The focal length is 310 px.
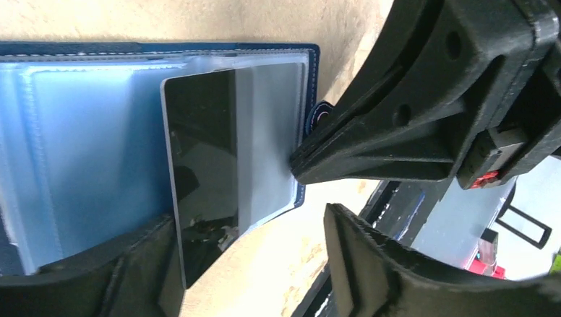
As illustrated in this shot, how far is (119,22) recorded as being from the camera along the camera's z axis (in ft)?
0.354

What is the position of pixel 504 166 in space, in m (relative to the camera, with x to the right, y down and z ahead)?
(0.094, 0.003, 0.130)

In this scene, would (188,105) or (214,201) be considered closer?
(188,105)

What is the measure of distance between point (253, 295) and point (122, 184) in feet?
0.452

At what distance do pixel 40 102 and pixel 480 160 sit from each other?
0.510 feet

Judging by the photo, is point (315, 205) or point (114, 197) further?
point (315, 205)

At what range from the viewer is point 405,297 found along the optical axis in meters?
0.065

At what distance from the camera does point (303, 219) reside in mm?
227

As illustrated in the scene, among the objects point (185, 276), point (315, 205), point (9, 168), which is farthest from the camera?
point (315, 205)

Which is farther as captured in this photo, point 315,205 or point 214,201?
point 315,205

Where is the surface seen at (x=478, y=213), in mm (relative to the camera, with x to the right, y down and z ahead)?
(391, 108, 611)

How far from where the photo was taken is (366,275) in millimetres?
92

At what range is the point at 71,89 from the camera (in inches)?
3.79

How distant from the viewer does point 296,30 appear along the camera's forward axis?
0.164 metres

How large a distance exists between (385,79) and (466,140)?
39 millimetres

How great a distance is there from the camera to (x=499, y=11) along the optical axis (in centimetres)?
7.6

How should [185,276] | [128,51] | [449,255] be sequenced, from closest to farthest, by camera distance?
[128,51]
[185,276]
[449,255]

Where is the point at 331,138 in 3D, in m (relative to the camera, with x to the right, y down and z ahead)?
(0.024, -0.010, 0.150)

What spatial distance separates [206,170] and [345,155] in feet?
0.215

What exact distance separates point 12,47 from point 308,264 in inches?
8.90

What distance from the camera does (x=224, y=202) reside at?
0.487 feet

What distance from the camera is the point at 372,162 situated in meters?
0.160

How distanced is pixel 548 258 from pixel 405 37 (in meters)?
2.707
